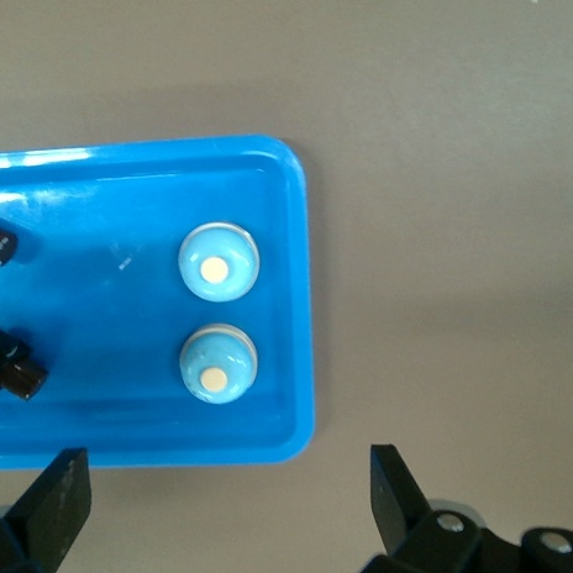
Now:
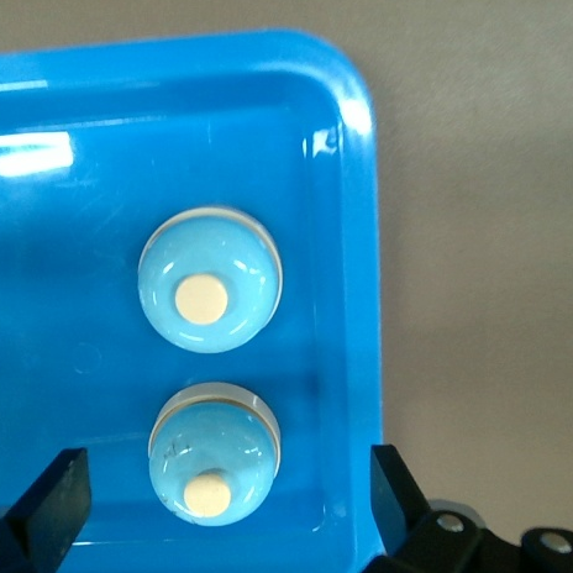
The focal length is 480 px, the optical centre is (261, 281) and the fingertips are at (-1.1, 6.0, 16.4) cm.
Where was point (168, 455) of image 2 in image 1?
[192, 358]
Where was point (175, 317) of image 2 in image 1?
[200, 280]
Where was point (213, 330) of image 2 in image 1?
[220, 287]
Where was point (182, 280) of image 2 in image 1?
[204, 260]
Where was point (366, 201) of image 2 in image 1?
[301, 222]
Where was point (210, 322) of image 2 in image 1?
[218, 283]
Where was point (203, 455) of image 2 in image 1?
[212, 359]
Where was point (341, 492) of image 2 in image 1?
[290, 391]
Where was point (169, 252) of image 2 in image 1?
[197, 246]
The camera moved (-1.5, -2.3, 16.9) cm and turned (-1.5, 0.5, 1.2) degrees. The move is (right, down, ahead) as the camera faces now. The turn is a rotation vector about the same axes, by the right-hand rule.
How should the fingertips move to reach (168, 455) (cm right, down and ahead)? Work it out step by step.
Same point in image 1: (192, 358)
Lens distortion: small
With the camera's turn undone = (192, 358) rotated by (1.5, -0.5, -1.2) degrees = (189, 347)
Shift in y = 347 - 455 = -108 px
Pixels from centre = 347 - 281 = 66 px
Depth = (focal length * move down - pixels from centre * move ahead) / shift = (480 * (-2.3) - 66 * 16.9) / (-108) = (-1104 - 1115.4) / (-108) = -2219.4 / (-108) = 20.6 cm
Right of the camera = (x - centre x) * depth / focal length = (168 - 261) * 20.6 / 480 = -4.0 cm
Down from the camera = (y - centre y) * depth / focal length = (455 - 281) * 20.6 / 480 = 7.5 cm
Offset = (right, down, depth) - fingertips = (-4.0, 7.5, 20.6) - (-1.1, 6.0, 16.4) = (-2.9, 1.5, 4.2) cm
Between the fingers? no
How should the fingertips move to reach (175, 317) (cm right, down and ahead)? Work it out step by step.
Same point in image 1: (200, 280)
Lens distortion: small
With the camera's turn undone = (200, 280) rotated by (1.5, -0.5, -1.2) degrees = (196, 269)
Shift in y = 269 - 317 = -48 px
Pixels from centre = 269 - 281 = -12 px
Depth = (focal length * move down - pixels from centre * move ahead) / shift = (480 * (-2.3) - (-12) * 16.9) / (-48) = (-1104 - (-202.8)) / (-48) = -901.2 / (-48) = 18.8 cm
Right of the camera = (x - centre x) * depth / focal length = (175 - 261) * 18.8 / 480 = -3.4 cm
Down from the camera = (y - centre y) * depth / focal length = (317 - 281) * 18.8 / 480 = 1.4 cm
Offset = (right, down, depth) - fingertips = (-3.4, 1.4, 18.8) - (-1.1, 6.0, 16.4) = (-2.3, -4.6, 2.4) cm
Between the fingers? no
